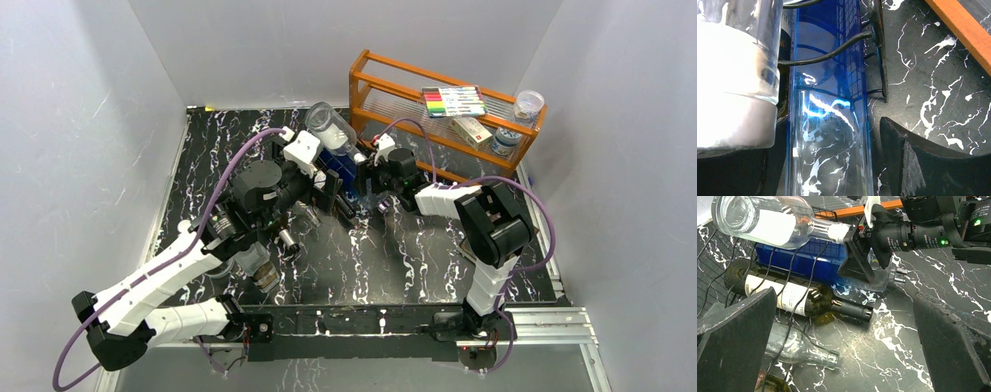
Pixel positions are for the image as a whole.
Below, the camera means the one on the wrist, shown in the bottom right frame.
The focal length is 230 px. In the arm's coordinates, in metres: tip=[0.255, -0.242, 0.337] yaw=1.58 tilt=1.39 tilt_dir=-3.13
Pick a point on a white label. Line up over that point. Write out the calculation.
White label: pixel (768, 220)
Spot straight below the gripper: (853, 359)
Gap right in the image ≈ -0.137 m
Gap up in the image ≈ 0.200 m
Image right, in the arm's axes = (cos(yaw), sin(yaw)) = (cos(1.58), sin(1.58)) = (-0.009, 1.000)
Image up, in the arm's axes = (-sin(yaw), cos(yaw)) = (-1.000, -0.009)
Move = gap right × image right + gap up × image up = -0.137 × (-0.009, 1.000) + 0.200 × (-1.000, -0.009) = (-0.199, -0.139) m
New position = tip + move = (0.255, -0.242) + (-0.199, -0.139) = (0.056, -0.381) m
Length of the move = √((-0.199)² + (-0.139)²) = 0.243 m
Lined up before moving (within 0.02 m)? 0.243 ≥ 0.02, so no
